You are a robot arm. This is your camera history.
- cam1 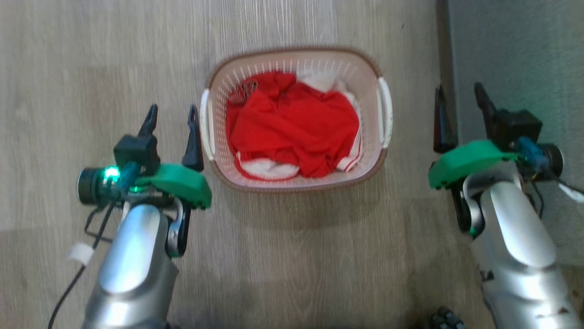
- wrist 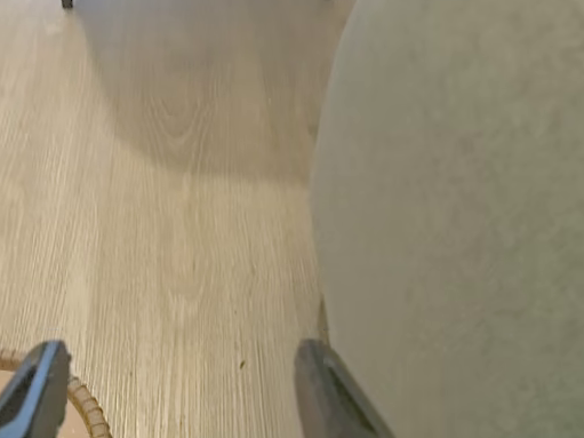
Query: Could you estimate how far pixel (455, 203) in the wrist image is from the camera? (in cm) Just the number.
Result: 22.0
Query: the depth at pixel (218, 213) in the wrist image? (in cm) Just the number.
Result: 56.6
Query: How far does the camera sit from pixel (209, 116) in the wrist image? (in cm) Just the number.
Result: 66.7
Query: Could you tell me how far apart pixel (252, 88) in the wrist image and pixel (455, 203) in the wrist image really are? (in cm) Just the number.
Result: 52.1
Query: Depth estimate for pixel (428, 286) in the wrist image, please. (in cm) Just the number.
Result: 23.2
